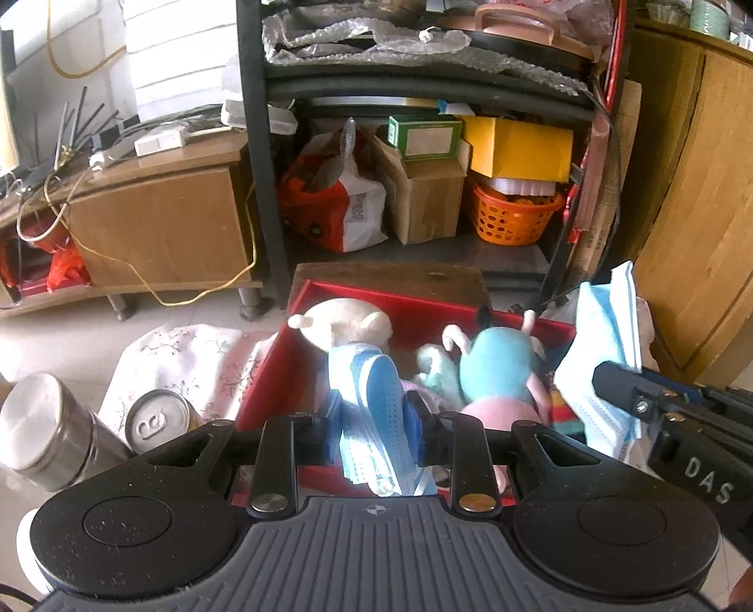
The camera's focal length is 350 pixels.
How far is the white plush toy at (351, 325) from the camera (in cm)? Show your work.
Actual size ≈ 8.8 cm
Edge pixels: (289, 326), (391, 325)
Size in pixels = sqrt((391 - 289)^2 + (326 - 325)^2) = 102 px
Distance from the camera = focal length * actual size / size in pixels = 350 * 8.8 / 102 = 30.2 cm
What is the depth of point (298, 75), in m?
0.396
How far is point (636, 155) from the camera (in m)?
0.592
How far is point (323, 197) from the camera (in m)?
0.579
